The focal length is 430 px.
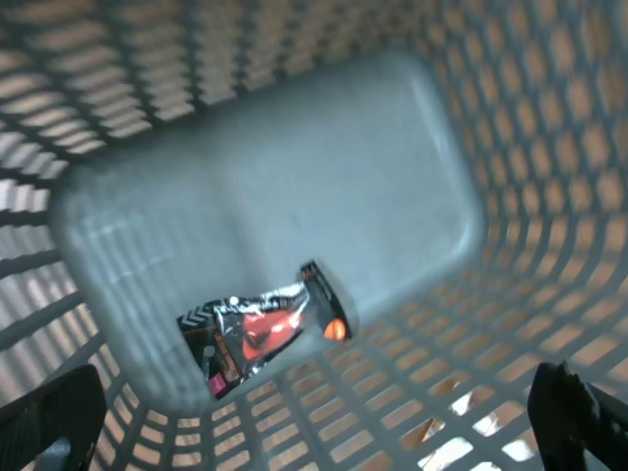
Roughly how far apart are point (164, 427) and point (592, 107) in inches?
14.93

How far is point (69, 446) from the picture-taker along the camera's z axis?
0.276 feet

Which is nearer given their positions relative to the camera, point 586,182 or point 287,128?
point 586,182

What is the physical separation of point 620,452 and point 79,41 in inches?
9.45

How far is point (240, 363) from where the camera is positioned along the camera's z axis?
1.131 feet

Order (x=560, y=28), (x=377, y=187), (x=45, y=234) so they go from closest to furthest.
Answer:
(x=560, y=28), (x=45, y=234), (x=377, y=187)

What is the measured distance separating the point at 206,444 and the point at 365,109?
12.17 inches

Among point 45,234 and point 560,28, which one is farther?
point 45,234

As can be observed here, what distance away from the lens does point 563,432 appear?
0.08 metres

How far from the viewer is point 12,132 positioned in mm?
240

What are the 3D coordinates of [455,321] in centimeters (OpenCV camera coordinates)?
(11.2, 6.7, 33.1)

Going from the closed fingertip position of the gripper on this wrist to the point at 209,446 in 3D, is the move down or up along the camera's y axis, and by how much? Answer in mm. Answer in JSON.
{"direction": "down", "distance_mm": 115}

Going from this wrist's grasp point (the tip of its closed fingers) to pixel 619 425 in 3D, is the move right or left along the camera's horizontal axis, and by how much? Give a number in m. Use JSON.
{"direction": "right", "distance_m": 0.048}

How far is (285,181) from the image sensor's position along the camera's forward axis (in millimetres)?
376

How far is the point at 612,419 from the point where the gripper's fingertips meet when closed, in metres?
0.06

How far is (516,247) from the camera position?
378 mm

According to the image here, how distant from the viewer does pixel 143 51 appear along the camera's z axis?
0.23 meters

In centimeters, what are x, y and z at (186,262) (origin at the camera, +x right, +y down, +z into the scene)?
(-10.4, 2.2, 34.9)

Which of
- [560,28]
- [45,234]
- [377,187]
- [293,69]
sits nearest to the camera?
[560,28]

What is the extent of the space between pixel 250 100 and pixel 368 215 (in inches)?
5.78

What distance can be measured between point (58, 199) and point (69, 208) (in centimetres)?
1.0

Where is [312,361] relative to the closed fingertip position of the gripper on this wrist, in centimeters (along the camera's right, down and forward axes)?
(-0.2, 7.1, 25.9)

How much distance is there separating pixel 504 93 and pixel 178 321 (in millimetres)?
321

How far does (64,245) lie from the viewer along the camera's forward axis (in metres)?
0.32

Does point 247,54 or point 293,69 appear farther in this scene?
point 293,69

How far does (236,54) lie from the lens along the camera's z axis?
0.927 feet

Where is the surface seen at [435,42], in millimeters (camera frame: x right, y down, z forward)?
(106, -169, 369)
